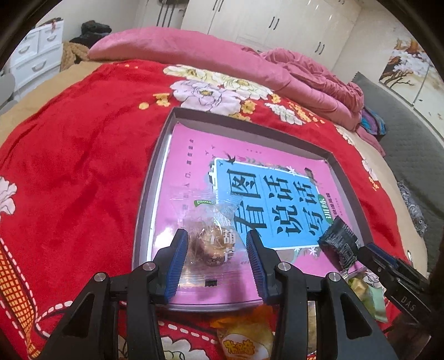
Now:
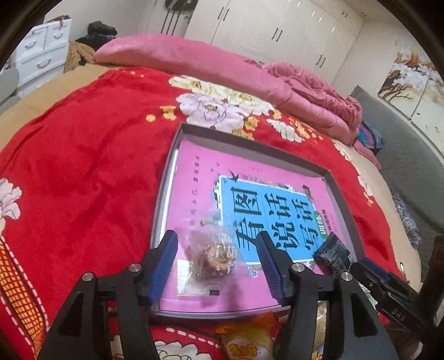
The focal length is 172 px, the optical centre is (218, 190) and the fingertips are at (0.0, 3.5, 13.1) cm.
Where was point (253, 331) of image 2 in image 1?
[250, 326]
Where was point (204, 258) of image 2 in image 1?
[199, 244]
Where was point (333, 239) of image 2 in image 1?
[339, 224]
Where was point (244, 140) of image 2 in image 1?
[241, 122]
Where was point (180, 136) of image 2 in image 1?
[173, 120]
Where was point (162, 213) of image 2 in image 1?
[153, 199]
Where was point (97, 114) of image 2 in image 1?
[90, 107]
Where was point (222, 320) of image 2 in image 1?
[218, 313]
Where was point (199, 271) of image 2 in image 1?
[193, 259]
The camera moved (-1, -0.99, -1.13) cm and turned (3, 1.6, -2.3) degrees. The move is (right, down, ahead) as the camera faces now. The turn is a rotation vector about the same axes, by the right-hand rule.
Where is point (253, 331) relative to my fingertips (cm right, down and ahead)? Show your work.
Same point in image 1: (250, 326)
Lens distortion: too large to triangulate
Estimated depth ≈ 8.7 cm
Right of the camera ≈ 2.4 cm
Down from the camera ≈ 9.9 cm
Offset = (right, down, depth) - fingertips = (2.4, 9.9, 8.7) - (0.0, 3.5, 13.1) = (2.4, 6.4, -4.4) cm
Between the fingers? no
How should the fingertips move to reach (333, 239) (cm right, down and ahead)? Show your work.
Same point in image 1: (339, 224)
Lens distortion: too large to triangulate
Estimated depth ≈ 19.5 cm
Right of the camera ≈ 16.1 cm
Down from the camera ≈ 7.0 cm
Offset = (right, down, depth) - fingertips = (16.1, 7.0, 19.5) - (0.0, 3.5, 13.1) = (16.1, 3.5, 6.4) cm
Between the fingers? no
